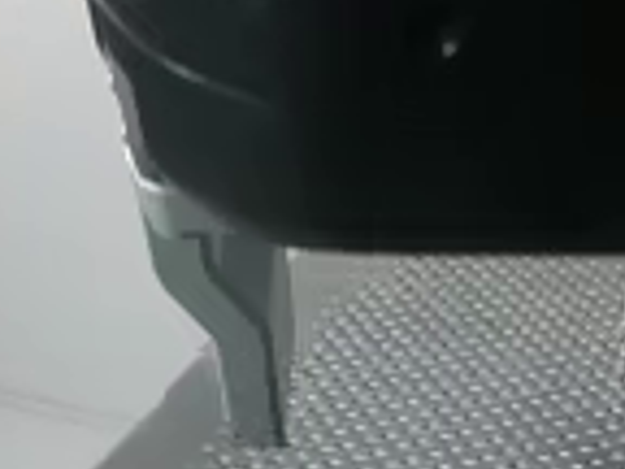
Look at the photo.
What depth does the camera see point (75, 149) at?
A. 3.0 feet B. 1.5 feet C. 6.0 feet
C.

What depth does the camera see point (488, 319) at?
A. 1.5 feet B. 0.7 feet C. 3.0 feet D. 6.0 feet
C.

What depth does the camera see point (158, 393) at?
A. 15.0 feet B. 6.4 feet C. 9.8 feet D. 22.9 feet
B.

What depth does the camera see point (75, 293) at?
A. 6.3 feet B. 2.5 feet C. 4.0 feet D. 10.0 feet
A.

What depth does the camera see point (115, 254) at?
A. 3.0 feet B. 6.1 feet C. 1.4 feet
B.

